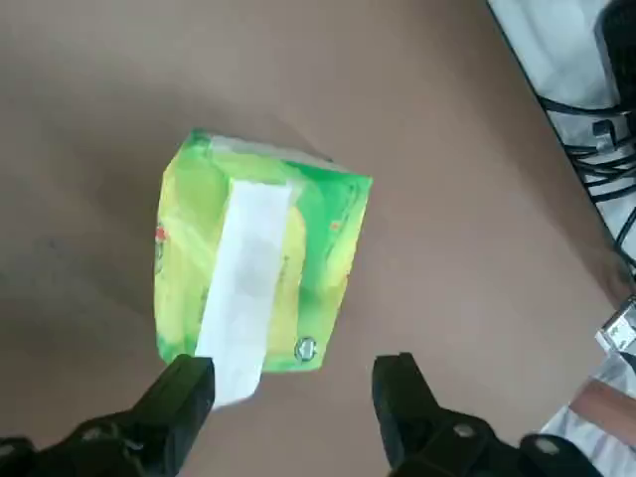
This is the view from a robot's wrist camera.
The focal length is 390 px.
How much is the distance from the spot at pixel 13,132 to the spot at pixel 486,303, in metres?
about 0.368 metres
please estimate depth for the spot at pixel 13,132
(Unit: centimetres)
about 19.9 centimetres
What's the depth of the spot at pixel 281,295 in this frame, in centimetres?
about 21.4 centimetres
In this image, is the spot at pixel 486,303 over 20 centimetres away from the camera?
yes
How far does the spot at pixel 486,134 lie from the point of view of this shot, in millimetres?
about 296 millimetres
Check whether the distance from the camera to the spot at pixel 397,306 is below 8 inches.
no
